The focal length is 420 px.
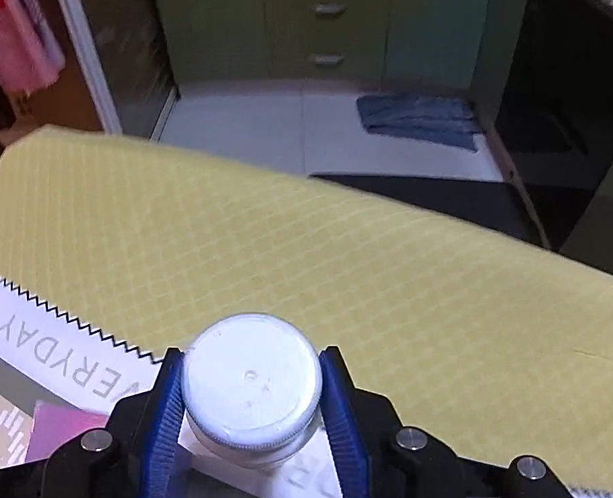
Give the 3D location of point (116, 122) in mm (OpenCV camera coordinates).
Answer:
(-562, -391, 1127)

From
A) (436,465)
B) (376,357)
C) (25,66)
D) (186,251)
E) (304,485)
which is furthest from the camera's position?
(25,66)

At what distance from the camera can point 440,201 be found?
1292 millimetres

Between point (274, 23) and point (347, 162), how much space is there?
0.58 m

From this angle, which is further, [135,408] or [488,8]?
[488,8]

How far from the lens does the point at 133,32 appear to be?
3.845ft

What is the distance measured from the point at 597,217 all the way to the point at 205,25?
143.0cm

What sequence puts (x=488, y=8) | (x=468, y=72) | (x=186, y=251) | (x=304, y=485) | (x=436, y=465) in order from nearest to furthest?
(x=436, y=465), (x=304, y=485), (x=186, y=251), (x=488, y=8), (x=468, y=72)

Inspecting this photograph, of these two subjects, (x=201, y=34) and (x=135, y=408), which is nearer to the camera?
(x=135, y=408)

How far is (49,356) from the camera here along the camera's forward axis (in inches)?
8.38

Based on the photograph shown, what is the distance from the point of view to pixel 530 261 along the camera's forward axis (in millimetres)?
237

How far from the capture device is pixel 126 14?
110.3cm

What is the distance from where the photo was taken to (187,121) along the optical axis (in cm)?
159.1

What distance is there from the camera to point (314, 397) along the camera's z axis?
91 mm

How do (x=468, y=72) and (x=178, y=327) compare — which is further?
(x=468, y=72)

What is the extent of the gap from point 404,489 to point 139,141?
0.33 m

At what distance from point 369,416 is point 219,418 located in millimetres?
33

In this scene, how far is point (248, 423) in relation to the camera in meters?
0.08

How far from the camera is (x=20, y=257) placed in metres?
0.25

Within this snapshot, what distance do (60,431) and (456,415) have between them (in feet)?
0.61

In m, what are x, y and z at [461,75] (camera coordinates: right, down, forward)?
(0.657, -0.703, 1.527)

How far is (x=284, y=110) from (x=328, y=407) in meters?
1.63

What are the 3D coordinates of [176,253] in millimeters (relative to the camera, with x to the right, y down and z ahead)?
(-80, 3, 251)
